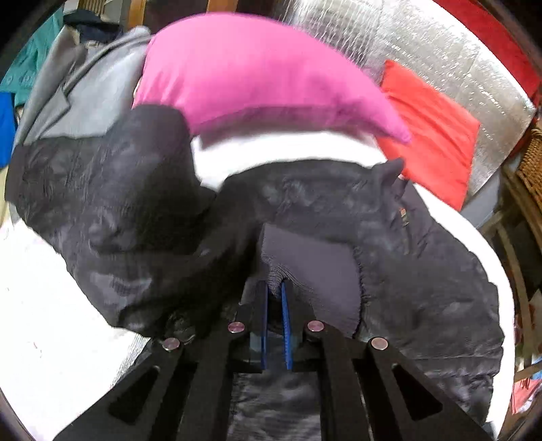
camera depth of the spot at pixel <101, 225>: 85mm.
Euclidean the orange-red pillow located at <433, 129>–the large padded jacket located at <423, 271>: 465mm.
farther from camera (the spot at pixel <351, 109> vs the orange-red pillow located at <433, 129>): The orange-red pillow located at <433, 129>.
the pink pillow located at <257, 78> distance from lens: 152mm.
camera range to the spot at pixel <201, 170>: 247mm.
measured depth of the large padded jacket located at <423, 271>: 186mm.
